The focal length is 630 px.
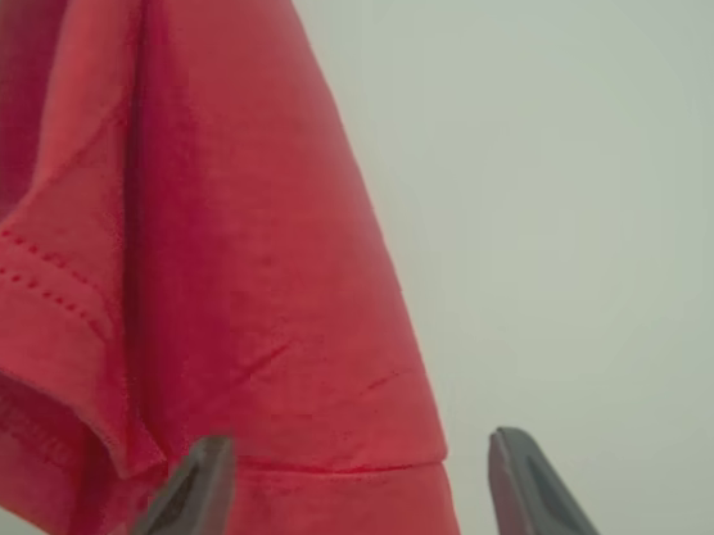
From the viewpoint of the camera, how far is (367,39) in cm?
55.4

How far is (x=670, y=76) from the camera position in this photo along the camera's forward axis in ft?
1.55

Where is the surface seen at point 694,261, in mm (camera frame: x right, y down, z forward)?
(250, -4, 482)

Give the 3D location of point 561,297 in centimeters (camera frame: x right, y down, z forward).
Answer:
(16.7, 2.4, 52.6)

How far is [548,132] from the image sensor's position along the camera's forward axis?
51.3cm

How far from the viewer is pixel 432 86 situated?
541 millimetres

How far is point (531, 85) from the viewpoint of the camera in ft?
1.69

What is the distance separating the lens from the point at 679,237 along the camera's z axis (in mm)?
484

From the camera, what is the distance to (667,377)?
50.0cm

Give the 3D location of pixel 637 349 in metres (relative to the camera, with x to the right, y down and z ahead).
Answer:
(0.224, 0.065, 0.507)

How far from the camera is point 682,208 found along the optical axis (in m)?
0.48

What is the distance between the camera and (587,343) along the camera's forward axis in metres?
0.52
